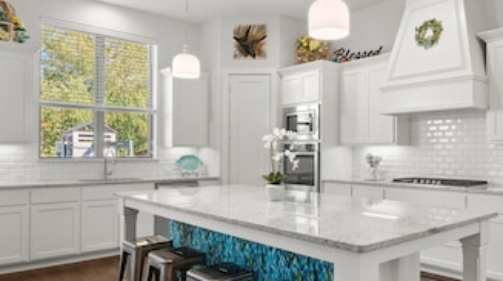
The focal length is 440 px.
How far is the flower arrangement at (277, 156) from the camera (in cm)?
300.8
